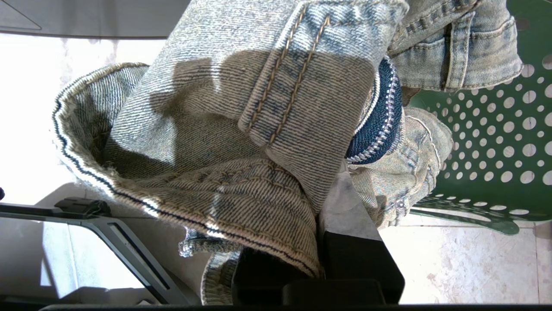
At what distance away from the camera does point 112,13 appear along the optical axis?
513 mm

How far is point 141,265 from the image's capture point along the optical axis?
369 mm

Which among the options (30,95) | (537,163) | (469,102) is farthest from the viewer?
(30,95)

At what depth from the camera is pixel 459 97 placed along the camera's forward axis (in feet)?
1.74

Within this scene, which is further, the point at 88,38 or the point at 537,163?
the point at 88,38

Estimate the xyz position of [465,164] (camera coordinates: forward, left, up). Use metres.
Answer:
(0.512, -0.351, -0.017)

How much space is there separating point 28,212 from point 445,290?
0.78m

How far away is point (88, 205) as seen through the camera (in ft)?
1.58

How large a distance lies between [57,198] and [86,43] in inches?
13.06

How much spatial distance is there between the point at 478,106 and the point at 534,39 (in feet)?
0.43

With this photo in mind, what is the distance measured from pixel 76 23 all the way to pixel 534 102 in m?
0.80

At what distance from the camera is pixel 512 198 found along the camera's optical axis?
1.334 feet

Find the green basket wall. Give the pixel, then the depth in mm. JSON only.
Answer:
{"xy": [487, 142], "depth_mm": 479}

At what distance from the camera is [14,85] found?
59.0 cm

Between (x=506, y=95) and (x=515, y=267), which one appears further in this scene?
(x=515, y=267)

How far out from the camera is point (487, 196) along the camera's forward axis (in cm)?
44.8

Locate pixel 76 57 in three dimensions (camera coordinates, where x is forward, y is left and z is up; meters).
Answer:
(0.603, 0.424, 0.209)

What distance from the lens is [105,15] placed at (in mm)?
518
